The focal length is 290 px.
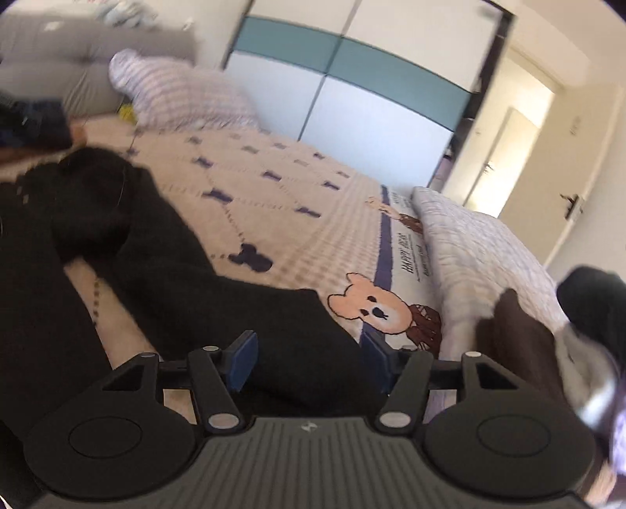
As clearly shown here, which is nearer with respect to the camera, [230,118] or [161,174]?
[161,174]

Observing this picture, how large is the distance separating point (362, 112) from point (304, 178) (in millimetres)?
1012

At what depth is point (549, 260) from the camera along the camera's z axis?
1.367 m

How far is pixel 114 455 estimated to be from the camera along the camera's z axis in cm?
3.8

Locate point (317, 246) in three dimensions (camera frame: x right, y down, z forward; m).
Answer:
(0.014, -0.033, 0.488)

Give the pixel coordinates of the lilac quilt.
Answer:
(477, 251)

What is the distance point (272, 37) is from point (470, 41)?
1.252 m

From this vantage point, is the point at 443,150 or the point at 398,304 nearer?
the point at 398,304

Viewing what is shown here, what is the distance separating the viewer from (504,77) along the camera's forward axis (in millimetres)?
2040

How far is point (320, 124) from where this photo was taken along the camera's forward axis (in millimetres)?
1639

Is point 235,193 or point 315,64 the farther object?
point 315,64

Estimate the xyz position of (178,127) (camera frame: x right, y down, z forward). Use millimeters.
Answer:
(-457, -482, 857)

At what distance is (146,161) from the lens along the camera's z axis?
548mm

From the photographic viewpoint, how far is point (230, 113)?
3.662 feet

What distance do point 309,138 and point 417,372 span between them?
1813mm

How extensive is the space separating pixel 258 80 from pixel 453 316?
1.892 metres

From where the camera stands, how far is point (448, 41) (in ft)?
3.913

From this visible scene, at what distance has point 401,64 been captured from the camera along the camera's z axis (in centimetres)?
135.0
